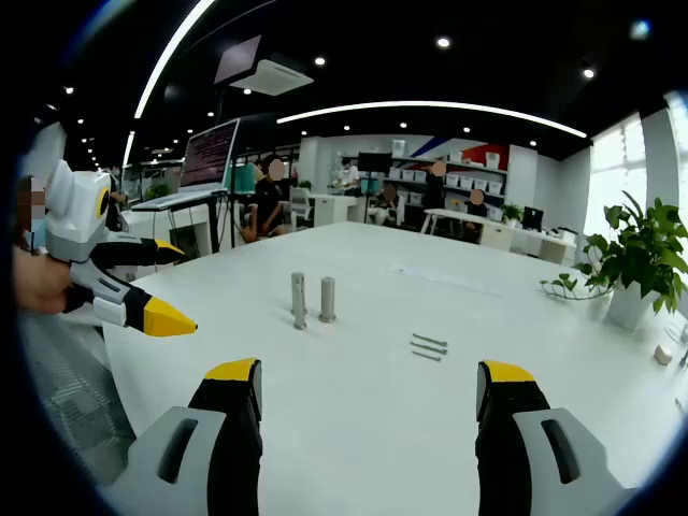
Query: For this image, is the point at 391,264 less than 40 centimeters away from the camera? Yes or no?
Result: no
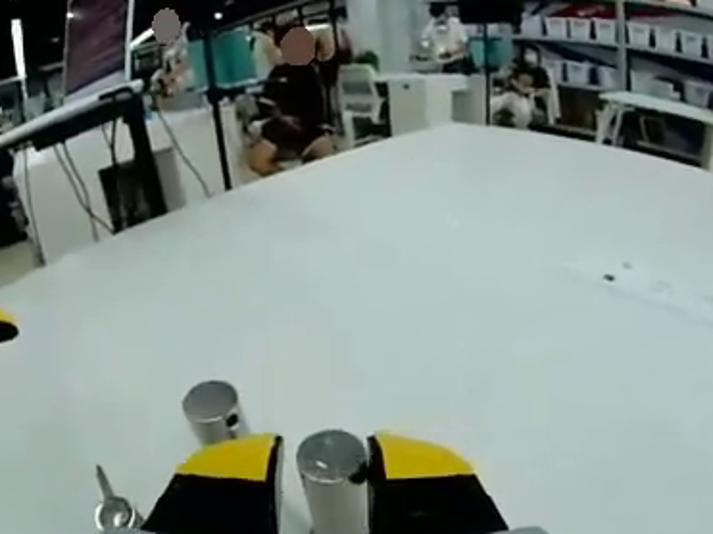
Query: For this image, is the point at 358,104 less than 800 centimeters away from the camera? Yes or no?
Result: yes
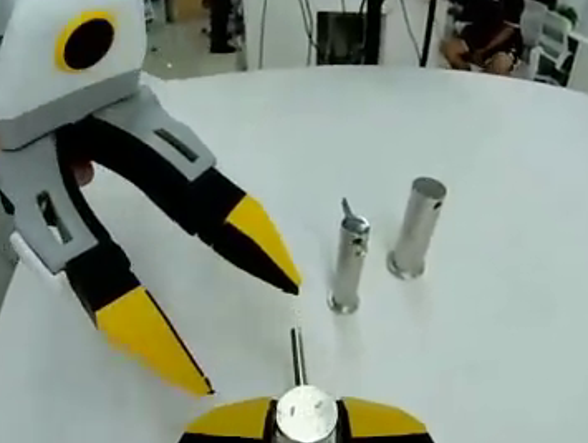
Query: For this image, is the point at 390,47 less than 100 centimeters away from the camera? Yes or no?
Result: no
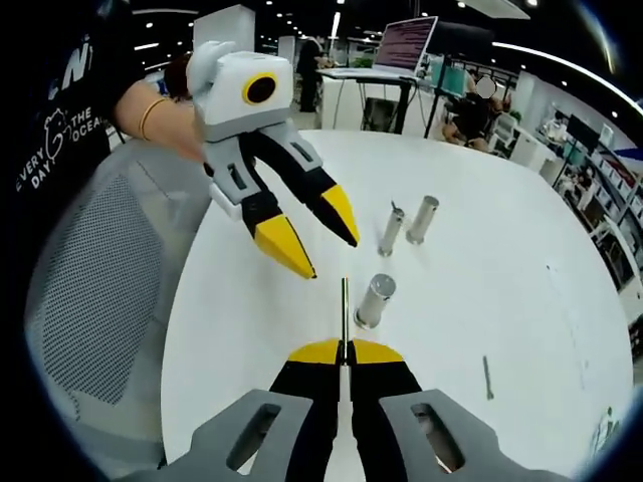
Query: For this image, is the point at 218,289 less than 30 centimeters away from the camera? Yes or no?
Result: yes
